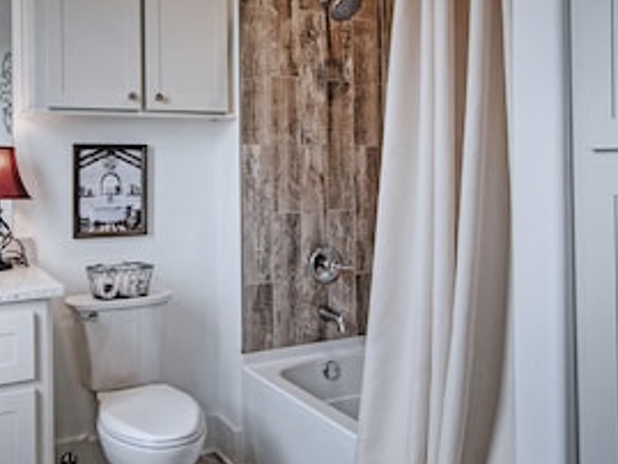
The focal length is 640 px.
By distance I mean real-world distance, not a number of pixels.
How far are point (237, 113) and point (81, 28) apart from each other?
71cm

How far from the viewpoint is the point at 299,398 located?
2438 millimetres

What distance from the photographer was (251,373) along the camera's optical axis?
2.71 metres

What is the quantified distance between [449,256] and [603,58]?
0.64m

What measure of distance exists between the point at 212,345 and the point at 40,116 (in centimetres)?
126

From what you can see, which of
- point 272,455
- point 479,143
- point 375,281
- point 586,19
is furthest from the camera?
point 272,455

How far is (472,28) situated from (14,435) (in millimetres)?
1712

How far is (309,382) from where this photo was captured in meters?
2.80

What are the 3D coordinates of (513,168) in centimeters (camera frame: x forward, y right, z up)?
(133, 40, 14)

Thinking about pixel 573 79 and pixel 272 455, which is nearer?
pixel 573 79

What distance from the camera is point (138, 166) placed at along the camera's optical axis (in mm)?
2653

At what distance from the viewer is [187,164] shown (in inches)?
109

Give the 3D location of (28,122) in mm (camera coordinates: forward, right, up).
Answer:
(2376, -1110, 433)

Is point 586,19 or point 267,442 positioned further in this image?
point 267,442

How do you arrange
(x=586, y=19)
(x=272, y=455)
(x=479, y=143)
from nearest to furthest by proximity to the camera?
(x=586, y=19) < (x=479, y=143) < (x=272, y=455)

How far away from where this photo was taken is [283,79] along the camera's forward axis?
8.88 ft

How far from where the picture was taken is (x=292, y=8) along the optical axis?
269 cm

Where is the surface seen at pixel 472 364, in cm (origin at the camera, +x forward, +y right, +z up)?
(165, 38, -30)

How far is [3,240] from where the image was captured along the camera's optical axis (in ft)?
7.63

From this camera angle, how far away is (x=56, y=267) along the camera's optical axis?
2.51 m

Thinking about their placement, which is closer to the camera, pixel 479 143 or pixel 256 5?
pixel 479 143

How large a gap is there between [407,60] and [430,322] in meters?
0.71

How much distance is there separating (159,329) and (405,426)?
109cm
